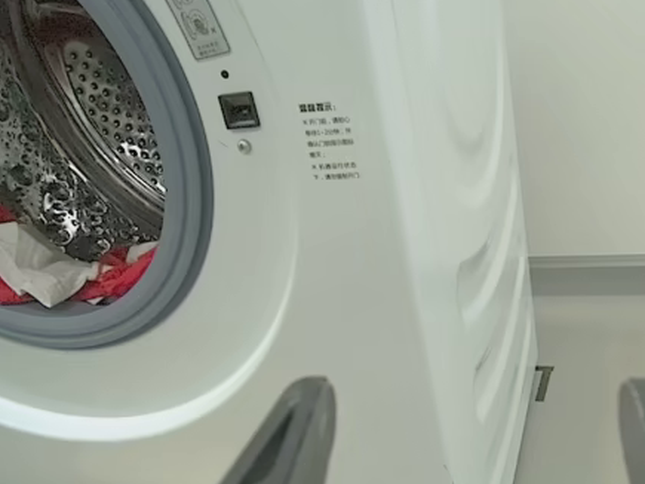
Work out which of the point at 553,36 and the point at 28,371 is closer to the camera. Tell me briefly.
The point at 28,371 is closer.
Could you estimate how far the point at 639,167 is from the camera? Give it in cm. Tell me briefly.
I'd estimate 104.0 cm.
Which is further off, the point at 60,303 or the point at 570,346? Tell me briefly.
My answer is the point at 570,346.
